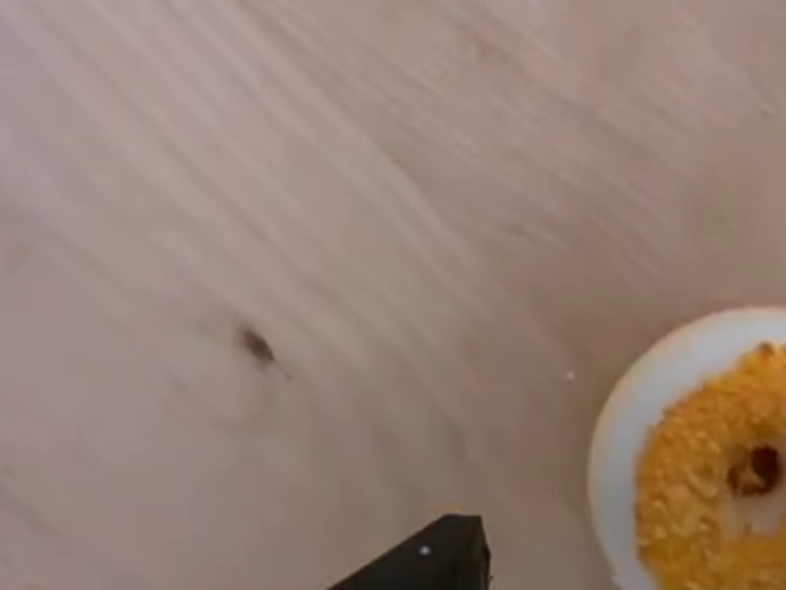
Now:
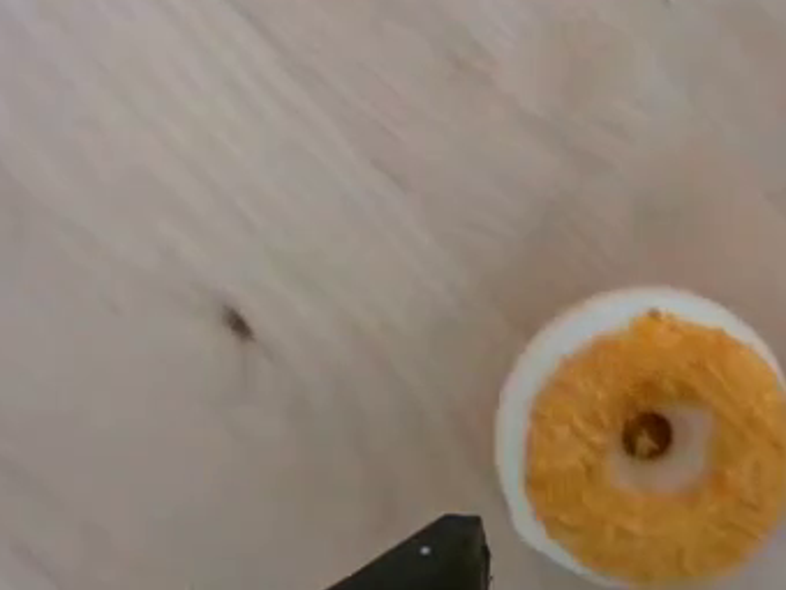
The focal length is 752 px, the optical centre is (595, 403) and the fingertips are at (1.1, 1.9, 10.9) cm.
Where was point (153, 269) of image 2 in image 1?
[161, 290]
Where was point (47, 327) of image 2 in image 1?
[52, 355]
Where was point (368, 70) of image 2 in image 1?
[384, 59]
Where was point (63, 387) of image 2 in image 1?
[71, 418]
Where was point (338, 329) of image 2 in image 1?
[364, 347]
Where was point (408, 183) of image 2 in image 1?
[430, 183]
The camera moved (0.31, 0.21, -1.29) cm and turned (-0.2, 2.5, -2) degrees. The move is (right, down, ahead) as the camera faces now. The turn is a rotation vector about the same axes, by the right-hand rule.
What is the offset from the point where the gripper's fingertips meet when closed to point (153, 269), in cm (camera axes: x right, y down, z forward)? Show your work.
In image 1: (161, 290)
Lens distortion: small
With the camera's turn undone = (161, 290) rotated by (0.2, -2.5, 2) degrees = (120, 268)
Disparity in x = 120 - 153 = -33 px
Pixels from centre = 120 - 595 = -475 px
Depth = (focal length * move right - pixels from centre * move ahead) / disparity = (752 * 0.31 - (-475) * (-1.29)) / (-33) = (233.12 - 612.75) / (-33) = -379.63 / (-33) = 11.5 cm
Right of the camera = (x - centre x) * depth / focal length = (153 - 595) * 11.5 / 752 = -6.8 cm
Down from the camera = (y - centre y) * depth / focal length = (269 - 403) * 11.5 / 752 = -2.0 cm
From the fingertips = (right, down, depth) - fingertips = (-6.8, -2.0, 11.5) - (1.1, 1.9, 10.9) = (-7.9, -3.9, 0.6) cm
Between the fingers? no
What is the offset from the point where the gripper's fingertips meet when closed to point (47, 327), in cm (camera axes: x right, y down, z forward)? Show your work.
In image 1: (52, 355)
Lens distortion: small
With the camera's turn undone = (52, 355) rotated by (0.2, -2.5, 2) degrees = (2, 331)
Disparity in x = 2 - 47 = -45 px
Pixels from centre = 2 - 595 = -593 px
Depth = (focal length * move right - pixels from centre * move ahead) / disparity = (752 * 0.31 - (-593) * (-1.29)) / (-45) = (233.12 - 764.97) / (-45) = -531.85 / (-45) = 11.8 cm
Right of the camera = (x - centre x) * depth / focal length = (47 - 595) * 11.8 / 752 = -8.6 cm
Down from the camera = (y - centre y) * depth / focal length = (327 - 403) * 11.8 / 752 = -1.2 cm
From the fingertips = (right, down, depth) - fingertips = (-8.6, -1.2, 11.8) - (1.1, 1.9, 10.9) = (-9.7, -3.1, 0.9) cm
Between the fingers? no
